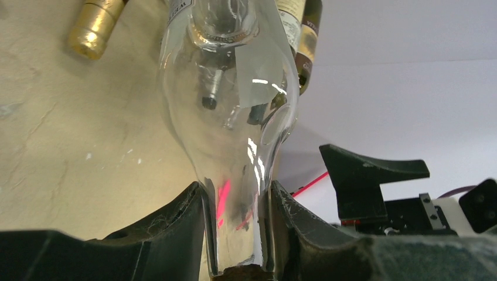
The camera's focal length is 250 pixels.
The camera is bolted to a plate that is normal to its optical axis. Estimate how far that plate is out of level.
66°.
